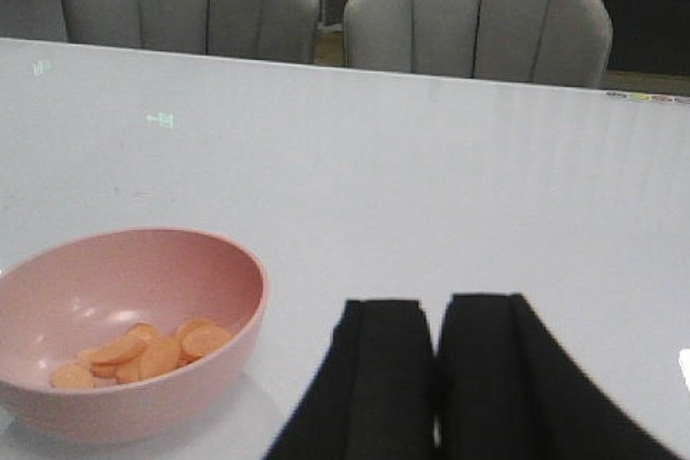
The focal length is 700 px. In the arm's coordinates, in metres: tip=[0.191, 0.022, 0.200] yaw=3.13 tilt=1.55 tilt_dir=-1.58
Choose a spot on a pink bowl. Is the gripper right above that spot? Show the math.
Pink bowl: at (75, 296)
Spot straight below the gripper: (437, 351)
Error right in the picture ≈ -0.184 m
Error up in the picture ≈ 0.223 m
Picture right, in the arm's axes = (cos(yaw), sin(yaw)) = (cos(3.13), sin(3.13)) = (-1.000, 0.012)
Picture up, in the arm's axes = (-sin(yaw), cos(yaw)) = (-0.012, -1.000)
Move = error right × picture right + error up × picture up = -0.184 × (-1.000, 0.012) + 0.223 × (-0.012, -1.000) = (0.181, -0.225) m
New position = tip + move = (0.191, 0.022) + (0.181, -0.225) = (0.372, -0.203) m
Length of the move = √(0.181² + (-0.225)²) = 0.289 m
Lined up (within 0.02 m)? 0.289 ≥ 0.02, so no
